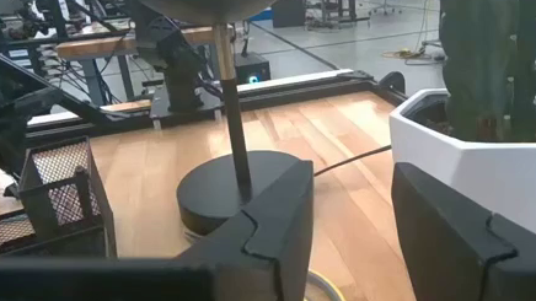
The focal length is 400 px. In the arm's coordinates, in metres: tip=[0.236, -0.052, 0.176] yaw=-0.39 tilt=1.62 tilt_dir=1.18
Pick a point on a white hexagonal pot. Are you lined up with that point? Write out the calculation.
White hexagonal pot: at (493, 149)
Where the gripper would land if lowered vertically: below the image
Error right in the image ≈ 0.094 m
Error up in the image ≈ 0.128 m
Image right, in the arm's axes = (cos(yaw), sin(yaw)) = (cos(-0.39), sin(-0.39)) = (0.925, -0.380)
Image up, in the arm's axes = (-sin(yaw), cos(yaw)) = (0.380, 0.925)
Move = error right × image right + error up × image up = 0.094 × (0.925, -0.380) + 0.128 × (0.380, 0.925) = (0.136, 0.083) m
Goal = tip + move = (0.236, -0.052) + (0.136, 0.083) = (0.372, 0.031) m
Length of the move = √(0.136² + 0.083²) = 0.159 m
Lined up (within 0.02 m)? 0.159 ≥ 0.02, so no
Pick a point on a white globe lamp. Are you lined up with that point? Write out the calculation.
White globe lamp: at (235, 188)
Where the gripper would land if lowered vertically: below the image
Error right in the image ≈ -0.115 m
Error up in the image ≈ 0.302 m
Image right, in the arm's axes = (cos(yaw), sin(yaw)) = (cos(-0.39), sin(-0.39)) = (0.925, -0.380)
Image up, in the arm's axes = (-sin(yaw), cos(yaw)) = (0.380, 0.925)
Move = error right × image right + error up × image up = -0.115 × (0.925, -0.380) + 0.302 × (0.380, 0.925) = (0.008, 0.323) m
Goal = tip + move = (0.236, -0.052) + (0.008, 0.323) = (0.244, 0.271) m
Length of the move = √(0.008² + 0.323²) = 0.323 m
Lined up (within 0.02 m)? 0.323 ≥ 0.02, so no
